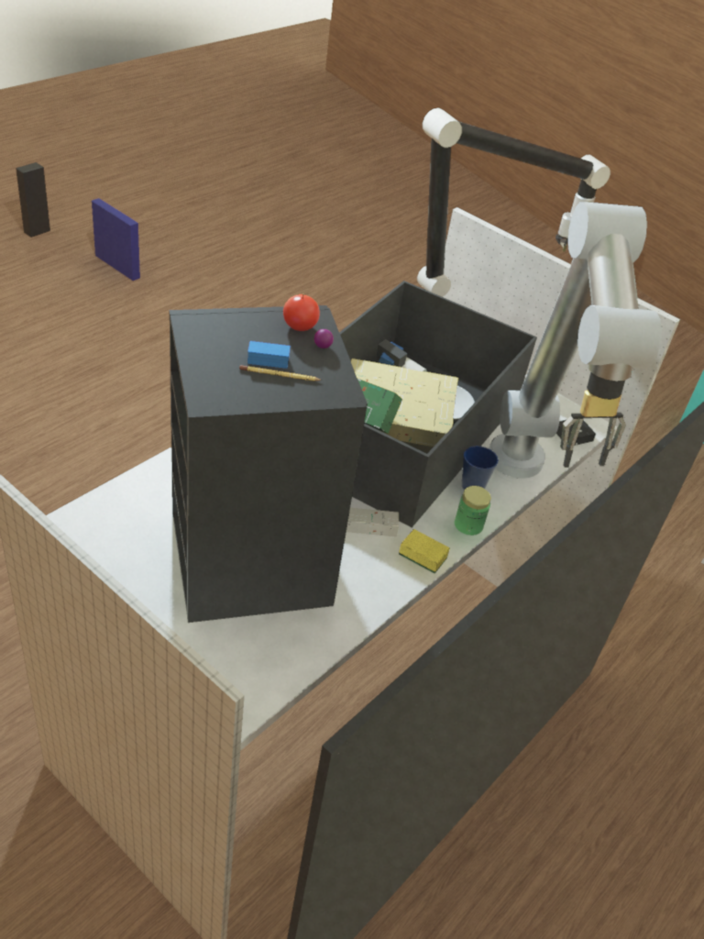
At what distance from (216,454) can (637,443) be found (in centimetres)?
281.8

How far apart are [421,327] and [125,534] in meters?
1.028

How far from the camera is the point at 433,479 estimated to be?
2.138m

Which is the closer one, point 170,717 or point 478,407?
point 170,717

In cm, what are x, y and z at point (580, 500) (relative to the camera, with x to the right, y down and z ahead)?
(69.9, 9.4, 287.3)

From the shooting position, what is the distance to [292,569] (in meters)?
1.858

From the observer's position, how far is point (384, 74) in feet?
20.627

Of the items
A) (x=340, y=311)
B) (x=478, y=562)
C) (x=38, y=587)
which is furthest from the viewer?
(x=340, y=311)

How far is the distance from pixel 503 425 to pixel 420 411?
209mm

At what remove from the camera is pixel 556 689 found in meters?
2.715

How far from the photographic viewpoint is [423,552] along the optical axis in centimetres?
206.7

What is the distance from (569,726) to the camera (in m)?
2.919

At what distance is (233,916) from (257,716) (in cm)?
92.5

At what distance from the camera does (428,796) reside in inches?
84.23

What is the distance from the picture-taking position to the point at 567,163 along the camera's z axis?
256.0 centimetres

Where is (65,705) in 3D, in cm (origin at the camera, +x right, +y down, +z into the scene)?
(-68.2, 56.2, 223.6)

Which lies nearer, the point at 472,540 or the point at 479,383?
the point at 472,540
